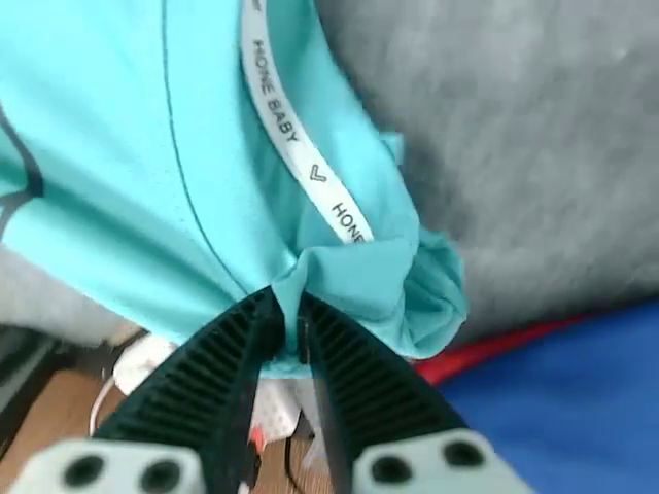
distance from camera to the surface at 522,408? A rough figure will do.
The depth is 7 in.
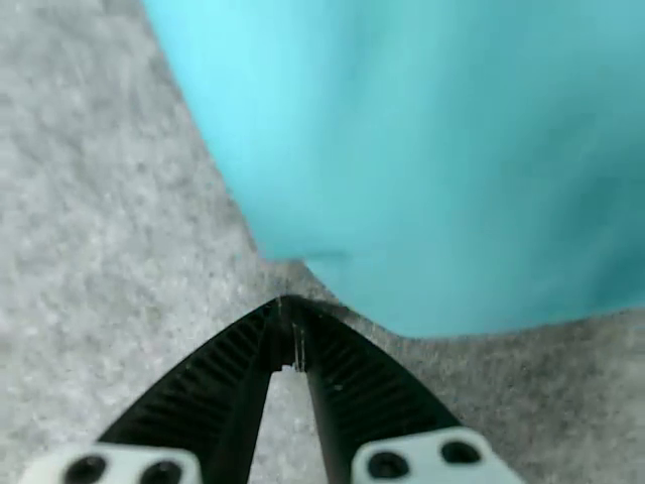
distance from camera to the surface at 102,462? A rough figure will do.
The depth is 3 in.
